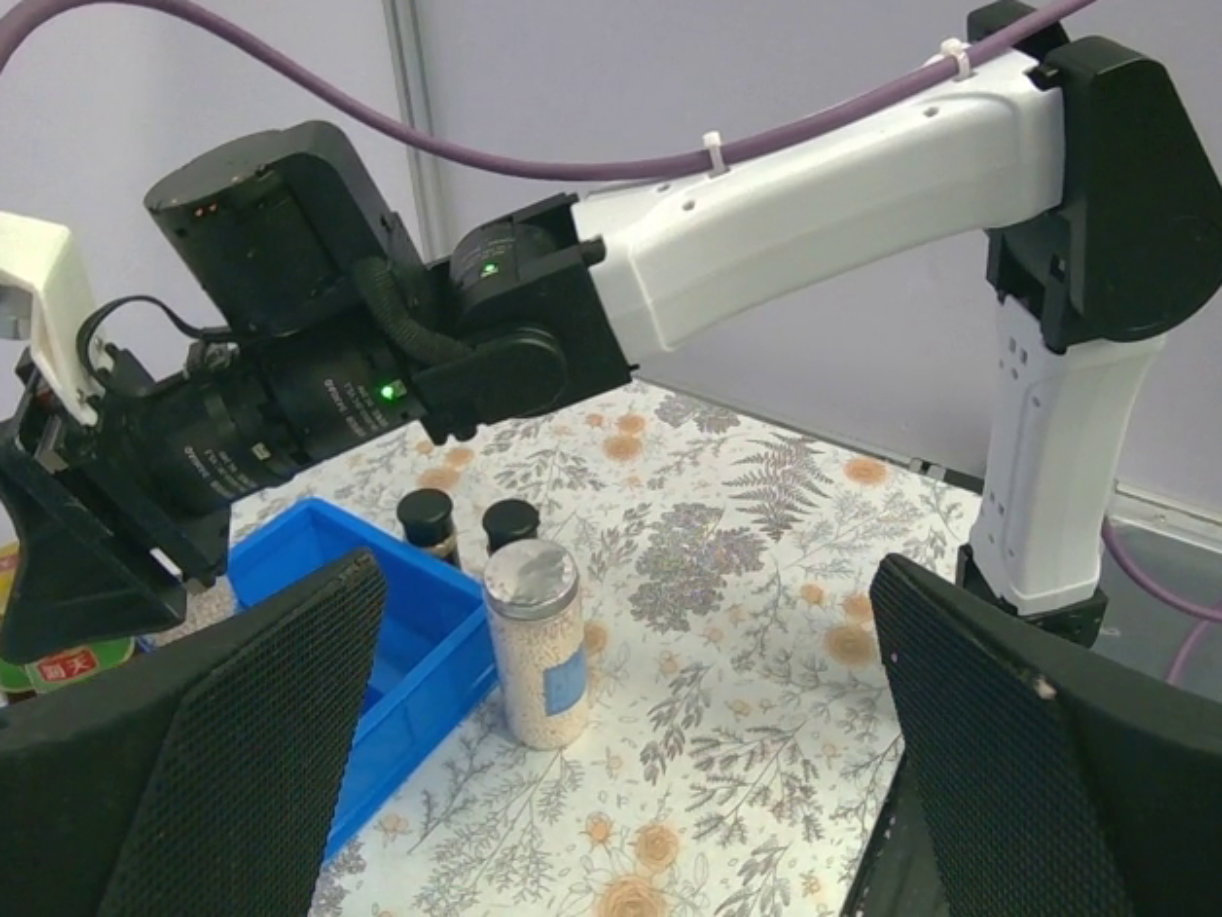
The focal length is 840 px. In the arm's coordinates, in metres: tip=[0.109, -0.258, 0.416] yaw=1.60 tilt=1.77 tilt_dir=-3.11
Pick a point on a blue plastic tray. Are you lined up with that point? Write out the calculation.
Blue plastic tray: pixel (434, 653)
Where the gripper would land, going straight down: below the picture
Error right in the picture ≈ -0.132 m
Error up in the picture ≈ 0.240 m
Picture right, in the arm's axes = (cos(yaw), sin(yaw)) = (cos(1.60), sin(1.60)) = (-0.029, 1.000)
Picture up, in the arm's axes = (-sin(yaw), cos(yaw)) = (-1.000, -0.029)
Move = error right × picture right + error up × picture up = -0.132 × (-0.029, 1.000) + 0.240 × (-1.000, -0.029) = (-0.236, -0.139) m
New position = tip + move = (0.109, -0.258) + (-0.236, -0.139) = (-0.127, -0.397) m
Distance to move = √((-0.236)² + (-0.139)²) = 0.274 m
Lined up (within 0.02 m)? 0.274 ≥ 0.02, so no
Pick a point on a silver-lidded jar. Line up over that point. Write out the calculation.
Silver-lidded jar: pixel (532, 577)
Where the gripper would land, going straight down: below the picture
Error right in the picture ≈ -0.064 m
Error up in the picture ≈ 0.244 m
Picture right, in the arm's axes = (cos(yaw), sin(yaw)) = (cos(1.60), sin(1.60)) = (-0.029, 1.000)
Picture up, in the arm's axes = (-sin(yaw), cos(yaw)) = (-1.000, -0.029)
Move = error right × picture right + error up × picture up = -0.064 × (-0.029, 1.000) + 0.244 × (-1.000, -0.029) = (-0.242, -0.071) m
New position = tip + move = (0.109, -0.258) + (-0.242, -0.071) = (-0.133, -0.329) m
Distance to move = √((-0.242)² + (-0.071)²) = 0.252 m
Already lined up (within 0.02 m)? 0.252 ≥ 0.02, so no
